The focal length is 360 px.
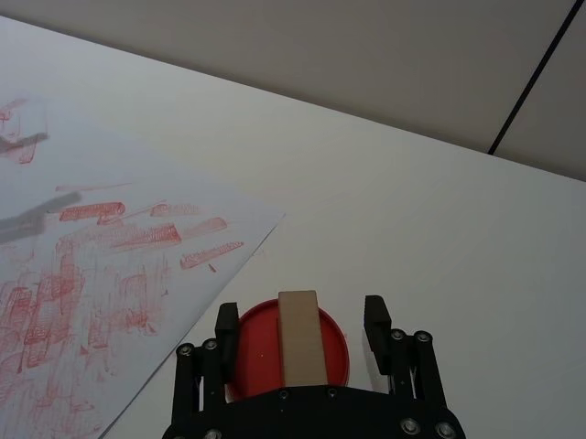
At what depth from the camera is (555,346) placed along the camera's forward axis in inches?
8.33

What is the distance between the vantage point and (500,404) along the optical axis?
0.188 meters

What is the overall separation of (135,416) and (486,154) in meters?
0.325

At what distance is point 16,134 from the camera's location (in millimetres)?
303

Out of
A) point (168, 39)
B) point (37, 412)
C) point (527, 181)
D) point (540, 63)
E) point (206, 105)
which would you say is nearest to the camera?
point (37, 412)

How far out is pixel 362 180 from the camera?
0.959ft

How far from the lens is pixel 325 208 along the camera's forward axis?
274 mm

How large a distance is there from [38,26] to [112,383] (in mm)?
476

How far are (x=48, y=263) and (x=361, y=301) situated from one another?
19.7cm

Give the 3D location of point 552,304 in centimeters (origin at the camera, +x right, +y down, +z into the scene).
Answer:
(16.8, 5.4, 23.0)

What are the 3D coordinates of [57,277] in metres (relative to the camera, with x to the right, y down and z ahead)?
(-0.143, 0.035, 0.218)

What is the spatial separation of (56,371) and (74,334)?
0.79 inches

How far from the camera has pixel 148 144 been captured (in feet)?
1.003

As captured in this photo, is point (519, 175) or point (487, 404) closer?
point (487, 404)

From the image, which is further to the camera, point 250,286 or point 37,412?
point 250,286

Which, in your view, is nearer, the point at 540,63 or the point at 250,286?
the point at 250,286

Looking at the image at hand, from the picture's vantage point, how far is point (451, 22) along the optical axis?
0.263m

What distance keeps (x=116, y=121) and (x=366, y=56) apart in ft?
0.749

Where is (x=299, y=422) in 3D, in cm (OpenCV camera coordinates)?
(0.2, 5.7, 10.1)

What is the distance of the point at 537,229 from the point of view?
267 mm

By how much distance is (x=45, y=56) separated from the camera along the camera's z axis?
15.19 inches

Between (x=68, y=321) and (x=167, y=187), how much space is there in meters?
0.115

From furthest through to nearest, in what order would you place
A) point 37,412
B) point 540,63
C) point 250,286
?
1. point 540,63
2. point 250,286
3. point 37,412
